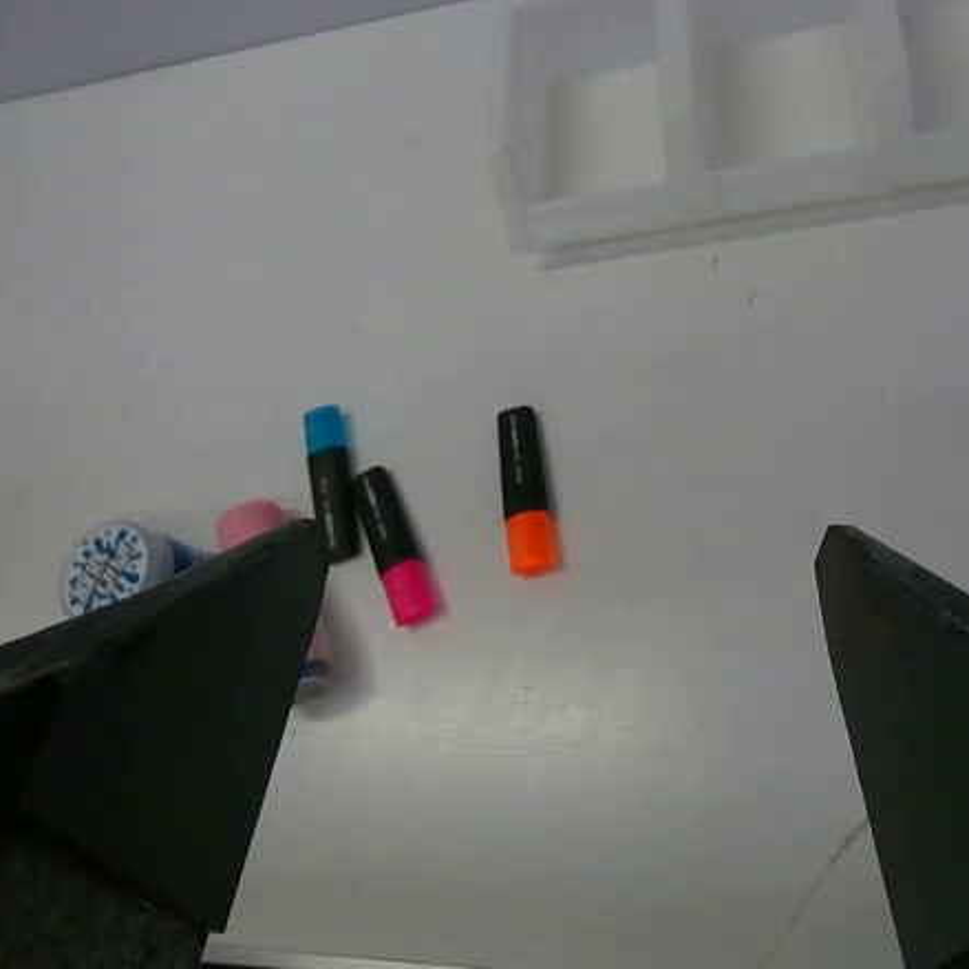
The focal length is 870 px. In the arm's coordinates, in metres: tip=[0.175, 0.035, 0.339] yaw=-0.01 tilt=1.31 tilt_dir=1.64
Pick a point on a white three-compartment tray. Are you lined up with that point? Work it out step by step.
White three-compartment tray: at (813, 179)
Spot straight below the gripper: (774, 734)
Offset right in the picture ≈ 0.053 m
Offset up in the picture ≈ 0.313 m
Picture right, in the arm's axes = (cos(yaw), sin(yaw)) = (cos(-0.01), sin(-0.01)) = (1.000, -0.010)
Picture up, in the arm's axes = (-sin(yaw), cos(yaw)) = (0.010, 1.000)
Move = offset right * picture right + offset up * picture up = 0.053 * (1.000, -0.010) + 0.313 * (0.010, 1.000) = (0.056, 0.312) m
Target = tip + move = (0.175, 0.035) + (0.056, 0.312) = (0.231, 0.347) m
Length of the move = sqrt(0.056^2 + 0.312^2) = 0.317 m
Lined up (within 0.02 m)? 0.317 >= 0.02, so no
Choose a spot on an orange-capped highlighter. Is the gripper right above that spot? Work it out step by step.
Orange-capped highlighter: at (522, 491)
Spot straight below the gripper: (774, 734)
Offset right in the picture ≈ -0.133 m
Offset up in the picture ≈ 0.138 m
Picture right, in the arm's axes = (cos(yaw), sin(yaw)) = (cos(-0.01), sin(-0.01)) = (1.000, -0.010)
Picture up, in the arm's axes = (-sin(yaw), cos(yaw)) = (0.010, 1.000)
Move = offset right * picture right + offset up * picture up = -0.133 * (1.000, -0.010) + 0.138 * (0.010, 1.000) = (-0.132, 0.139) m
Target = tip + move = (0.175, 0.035) + (-0.132, 0.139) = (0.043, 0.174) m
Length of the move = sqrt((-0.132)^2 + 0.139^2) = 0.192 m
Lined up (within 0.02 m)? 0.192 >= 0.02, so no
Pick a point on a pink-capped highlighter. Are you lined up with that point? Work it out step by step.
Pink-capped highlighter: at (396, 548)
Spot straight below the gripper: (774, 734)
Offset right in the picture ≈ -0.211 m
Offset up in the picture ≈ 0.109 m
Picture right, in the arm's axes = (cos(yaw), sin(yaw)) = (cos(-0.01), sin(-0.01)) = (1.000, -0.010)
Picture up, in the arm's axes = (-sin(yaw), cos(yaw)) = (0.010, 1.000)
Move = offset right * picture right + offset up * picture up = -0.211 * (1.000, -0.010) + 0.109 * (0.010, 1.000) = (-0.210, 0.111) m
Target = tip + move = (0.175, 0.035) + (-0.210, 0.111) = (-0.035, 0.146) m
Length of the move = sqrt((-0.210)^2 + 0.111^2) = 0.238 m
Lined up (within 0.02 m)? 0.238 >= 0.02, so no
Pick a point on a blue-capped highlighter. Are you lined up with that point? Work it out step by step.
Blue-capped highlighter: at (327, 480)
Spot straight below the gripper: (774, 734)
Offset right in the picture ≈ -0.265 m
Offset up in the picture ≈ 0.157 m
Picture right, in the arm's axes = (cos(yaw), sin(yaw)) = (cos(-0.01), sin(-0.01)) = (1.000, -0.010)
Picture up, in the arm's axes = (-sin(yaw), cos(yaw)) = (0.010, 1.000)
Move = offset right * picture right + offset up * picture up = -0.265 * (1.000, -0.010) + 0.157 * (0.010, 1.000) = (-0.263, 0.160) m
Target = tip + move = (0.175, 0.035) + (-0.263, 0.160) = (-0.088, 0.195) m
Length of the move = sqrt((-0.263)^2 + 0.160^2) = 0.308 m
Lined up (within 0.02 m)? 0.308 >= 0.02, so no
